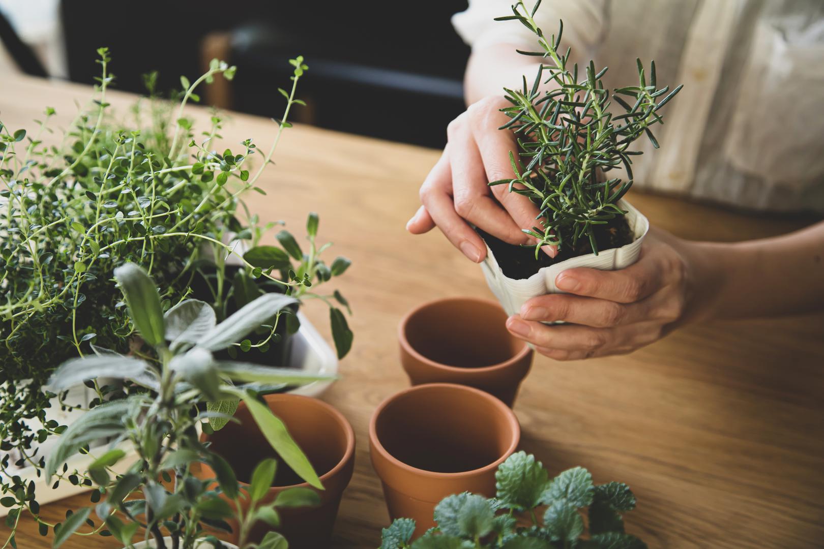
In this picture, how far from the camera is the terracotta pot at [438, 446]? Approximately 649 millimetres.
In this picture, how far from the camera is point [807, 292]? Approximately 812 millimetres.
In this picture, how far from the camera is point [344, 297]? Approximately 824 millimetres.
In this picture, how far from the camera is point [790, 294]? Approximately 806 millimetres.
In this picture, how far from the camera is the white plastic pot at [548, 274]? Approximately 624 millimetres.
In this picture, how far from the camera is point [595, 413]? Approximately 728 millimetres.
